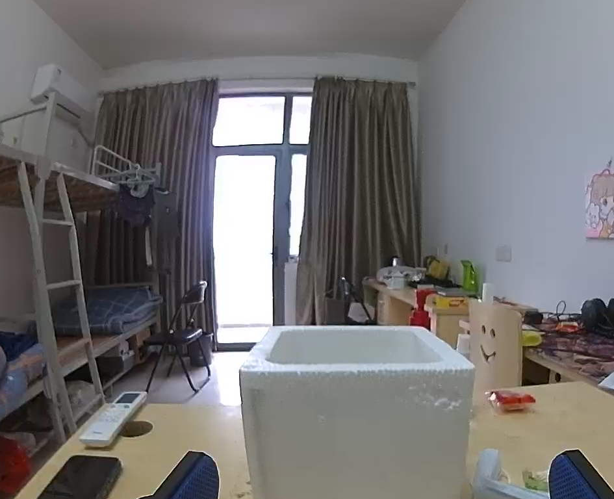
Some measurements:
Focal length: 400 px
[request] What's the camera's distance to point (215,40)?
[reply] 3.63 metres.
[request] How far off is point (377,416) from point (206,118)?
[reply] 4.03 metres.
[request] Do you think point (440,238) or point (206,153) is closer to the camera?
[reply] Point (440,238).
